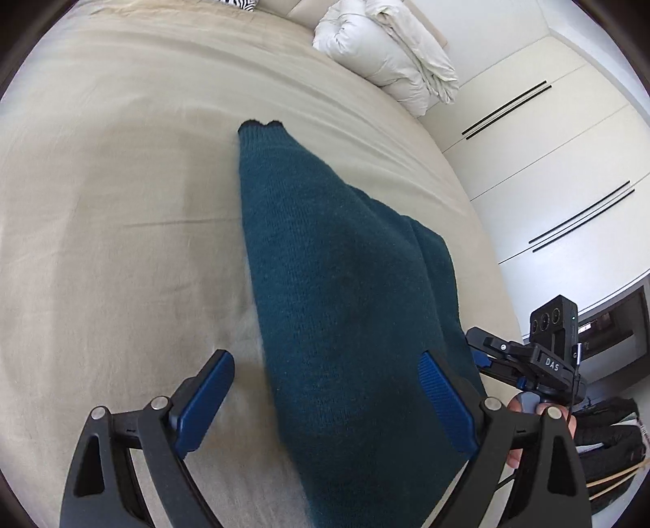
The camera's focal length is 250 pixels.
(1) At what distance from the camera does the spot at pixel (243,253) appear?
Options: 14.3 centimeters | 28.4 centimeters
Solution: 14.3 centimeters
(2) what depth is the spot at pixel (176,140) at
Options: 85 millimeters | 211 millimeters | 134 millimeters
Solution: 134 millimeters
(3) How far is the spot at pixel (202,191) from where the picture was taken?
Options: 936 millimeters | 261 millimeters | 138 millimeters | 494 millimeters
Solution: 138 millimeters
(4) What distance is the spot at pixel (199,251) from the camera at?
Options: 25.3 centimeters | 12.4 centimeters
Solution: 12.4 centimeters
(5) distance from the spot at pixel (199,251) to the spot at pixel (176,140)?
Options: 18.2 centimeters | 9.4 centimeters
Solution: 9.4 centimeters
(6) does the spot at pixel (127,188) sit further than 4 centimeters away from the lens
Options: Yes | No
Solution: Yes
